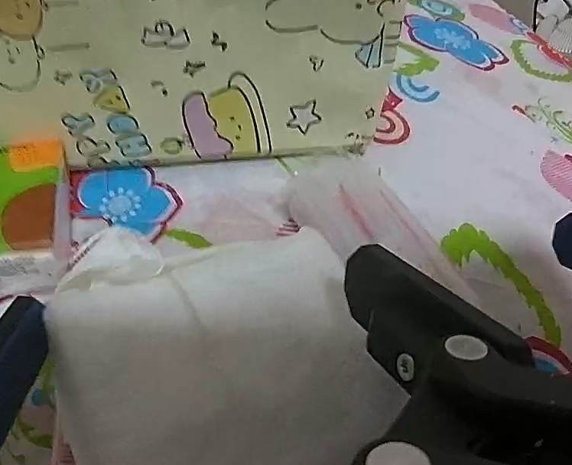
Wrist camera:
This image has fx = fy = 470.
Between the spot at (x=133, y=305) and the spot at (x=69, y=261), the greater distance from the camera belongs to the spot at (x=69, y=261).
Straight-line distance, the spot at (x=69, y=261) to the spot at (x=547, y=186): 217 mm.
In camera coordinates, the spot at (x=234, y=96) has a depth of 165 mm.
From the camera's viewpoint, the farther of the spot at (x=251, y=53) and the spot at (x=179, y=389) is the spot at (x=251, y=53).
